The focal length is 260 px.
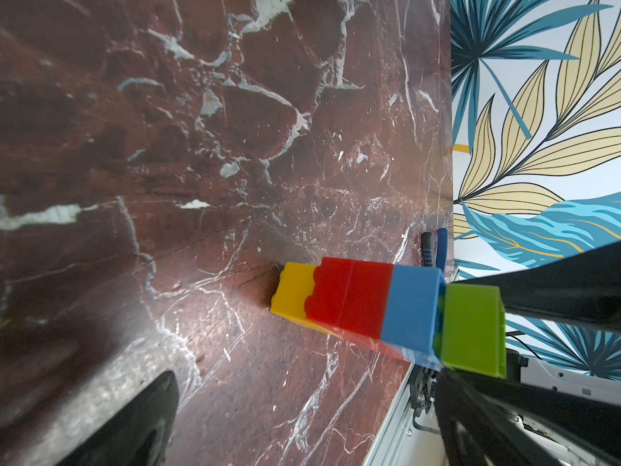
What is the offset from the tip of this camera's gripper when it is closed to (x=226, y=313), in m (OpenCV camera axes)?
(-0.046, -0.008, 0.050)

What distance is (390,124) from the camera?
12.51 inches

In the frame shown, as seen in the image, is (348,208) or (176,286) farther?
(348,208)

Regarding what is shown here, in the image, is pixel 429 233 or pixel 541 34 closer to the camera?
pixel 429 233

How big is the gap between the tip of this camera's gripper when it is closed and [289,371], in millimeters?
104

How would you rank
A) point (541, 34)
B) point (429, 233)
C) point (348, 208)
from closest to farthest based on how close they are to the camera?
1. point (348, 208)
2. point (429, 233)
3. point (541, 34)

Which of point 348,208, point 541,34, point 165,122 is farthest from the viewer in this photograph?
point 541,34

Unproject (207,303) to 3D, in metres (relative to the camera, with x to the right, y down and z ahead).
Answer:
(-0.054, 0.035, 0.136)

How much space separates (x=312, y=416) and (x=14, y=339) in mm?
194

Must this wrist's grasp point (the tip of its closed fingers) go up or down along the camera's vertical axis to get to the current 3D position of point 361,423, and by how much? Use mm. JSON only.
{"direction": "down", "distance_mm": 141}

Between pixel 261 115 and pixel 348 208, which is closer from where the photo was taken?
pixel 261 115

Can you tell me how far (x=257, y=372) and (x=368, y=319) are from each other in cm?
9.1

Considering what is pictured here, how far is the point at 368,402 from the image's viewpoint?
0.30m

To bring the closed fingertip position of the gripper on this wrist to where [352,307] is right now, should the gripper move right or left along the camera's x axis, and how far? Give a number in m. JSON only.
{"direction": "right", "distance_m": 0.020}

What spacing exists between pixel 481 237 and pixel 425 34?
0.46m

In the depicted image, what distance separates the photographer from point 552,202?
22.30 inches

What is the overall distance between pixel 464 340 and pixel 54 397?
153 millimetres

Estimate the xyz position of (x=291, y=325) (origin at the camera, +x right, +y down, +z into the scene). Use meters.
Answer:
(-0.014, 0.062, 0.189)

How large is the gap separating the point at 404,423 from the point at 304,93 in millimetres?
433

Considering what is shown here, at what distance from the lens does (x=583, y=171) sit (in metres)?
0.53

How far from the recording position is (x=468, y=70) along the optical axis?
594 mm

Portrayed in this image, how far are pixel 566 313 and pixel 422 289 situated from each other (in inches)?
2.93

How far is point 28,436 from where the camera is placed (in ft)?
0.28

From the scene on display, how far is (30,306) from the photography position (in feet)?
0.28

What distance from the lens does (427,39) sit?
16.88 inches

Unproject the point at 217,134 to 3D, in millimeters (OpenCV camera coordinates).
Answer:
(-49, -49, 138)

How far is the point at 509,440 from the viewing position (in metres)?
0.06
